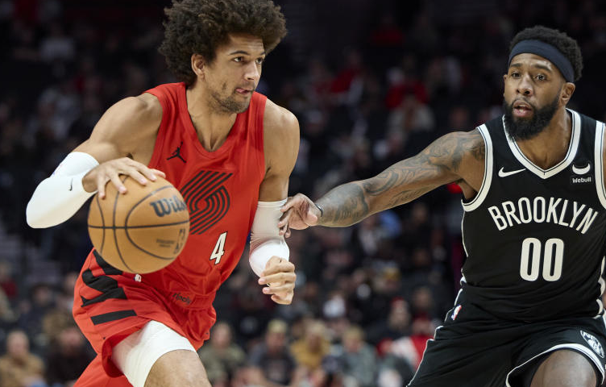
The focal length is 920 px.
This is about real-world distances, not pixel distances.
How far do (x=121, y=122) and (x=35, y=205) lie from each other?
1.70ft

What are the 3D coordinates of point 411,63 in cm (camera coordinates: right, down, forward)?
(177, -213, 1498)

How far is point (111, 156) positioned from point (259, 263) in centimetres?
91

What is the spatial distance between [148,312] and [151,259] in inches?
18.6

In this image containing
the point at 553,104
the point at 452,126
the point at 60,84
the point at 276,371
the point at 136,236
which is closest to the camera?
the point at 136,236

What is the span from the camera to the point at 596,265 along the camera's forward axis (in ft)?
15.3

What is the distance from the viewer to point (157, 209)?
372cm

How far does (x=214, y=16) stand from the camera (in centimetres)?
435

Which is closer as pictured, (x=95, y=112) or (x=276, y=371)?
(x=276, y=371)

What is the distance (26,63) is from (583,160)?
1308 centimetres

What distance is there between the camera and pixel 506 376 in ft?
15.0

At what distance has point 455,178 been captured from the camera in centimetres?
471

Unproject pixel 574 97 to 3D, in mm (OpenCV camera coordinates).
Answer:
(3889, -1377, 13029)

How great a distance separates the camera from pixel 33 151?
14.0m

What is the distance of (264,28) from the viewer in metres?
4.37

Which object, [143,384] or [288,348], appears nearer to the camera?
[143,384]

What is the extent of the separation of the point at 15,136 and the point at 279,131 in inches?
421

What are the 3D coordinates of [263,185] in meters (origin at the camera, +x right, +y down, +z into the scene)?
(-0.20, -0.04, 4.54)

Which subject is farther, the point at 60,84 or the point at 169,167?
the point at 60,84

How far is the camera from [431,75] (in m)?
14.9

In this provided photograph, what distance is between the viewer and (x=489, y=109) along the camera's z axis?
13151 millimetres

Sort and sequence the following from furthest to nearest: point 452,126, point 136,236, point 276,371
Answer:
point 452,126 > point 276,371 > point 136,236

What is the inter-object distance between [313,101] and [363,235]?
3.38 meters
